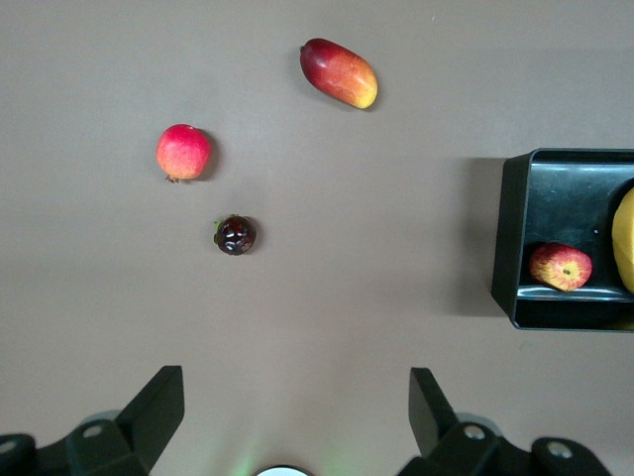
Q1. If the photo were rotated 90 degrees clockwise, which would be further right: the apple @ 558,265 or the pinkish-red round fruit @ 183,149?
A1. The pinkish-red round fruit

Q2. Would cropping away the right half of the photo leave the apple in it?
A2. No

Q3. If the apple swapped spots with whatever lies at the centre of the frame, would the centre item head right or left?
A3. Right

